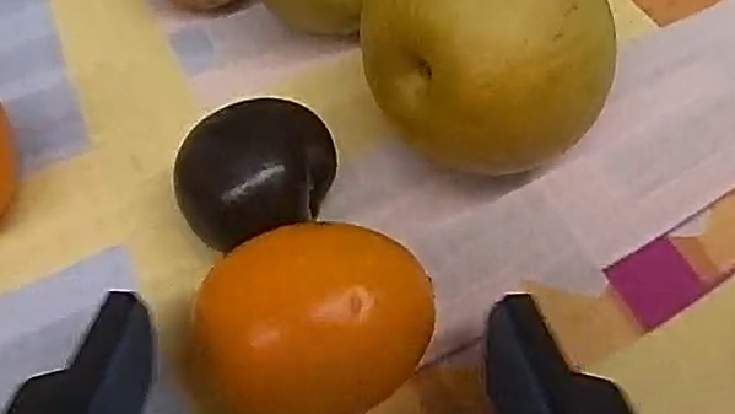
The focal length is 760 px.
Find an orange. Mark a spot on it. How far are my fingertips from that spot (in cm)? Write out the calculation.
Where the fingertips would meet: pixel (316, 315), depth ≈ 13.1 cm
Orange: pixel (309, 322), depth ≈ 10.3 cm
Forward = object depth - fingertip depth = 10.3 - 13.1 = -2.8 cm
Right of the fingertips ≈ -0.1 cm
Down from the fingertips ≈ -0.6 cm
Total distance = √(forward² + right² + down²) = √((-2.8)² + (-0.1)² + (-0.6)²) = 2.9 cm
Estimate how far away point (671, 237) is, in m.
0.139
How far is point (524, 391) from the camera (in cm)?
9.4
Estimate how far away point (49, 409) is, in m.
0.084
